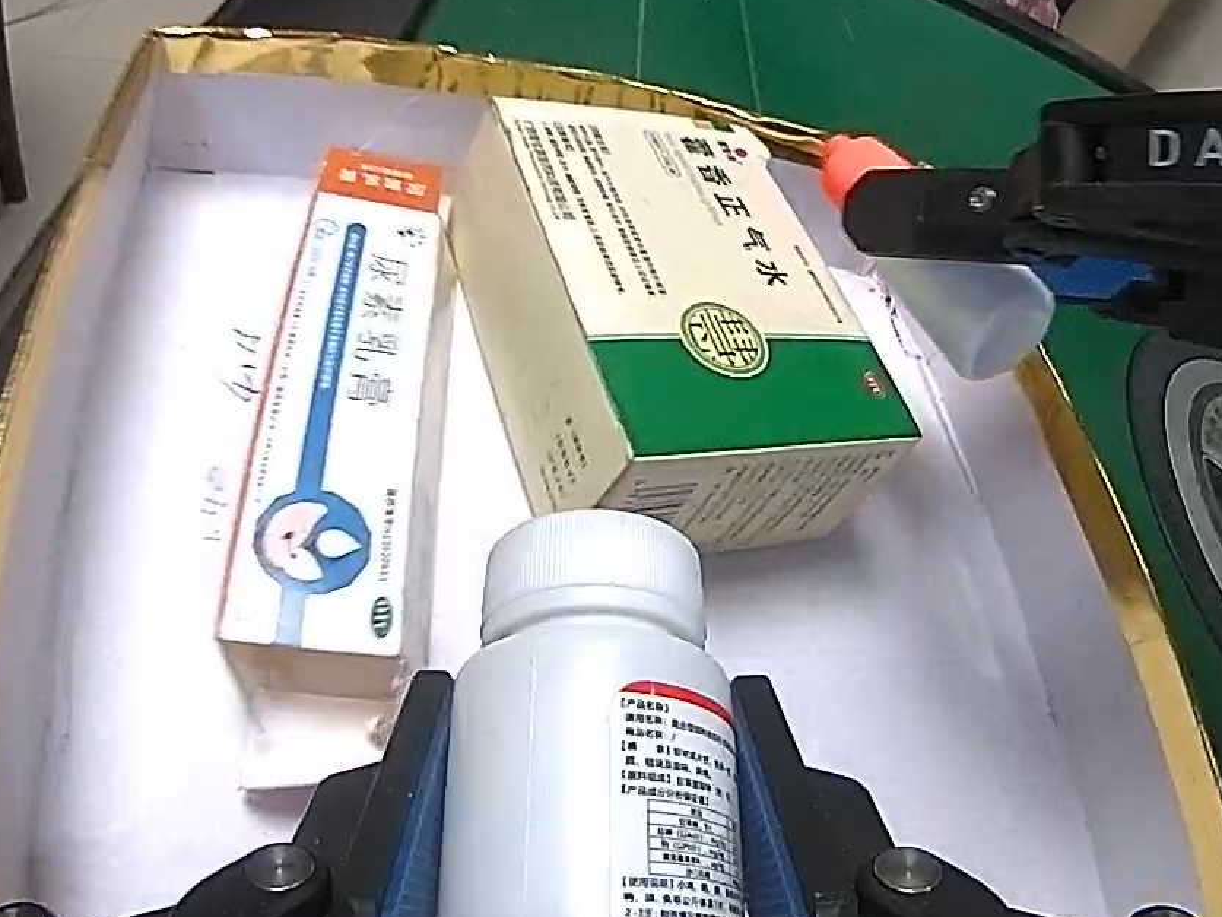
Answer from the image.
Prompt: Swinging the camera to the right, is the gold-rimmed white tray at (x=41, y=411) lost from view later or earlier than the middle of the current shot?
Response: earlier

Prompt: If the photo were mistakenly rotated 180 degrees and then flipped top-to-bottom, which side of centre would the gold-rimmed white tray at (x=41, y=411) be on, right or left?
Response: right

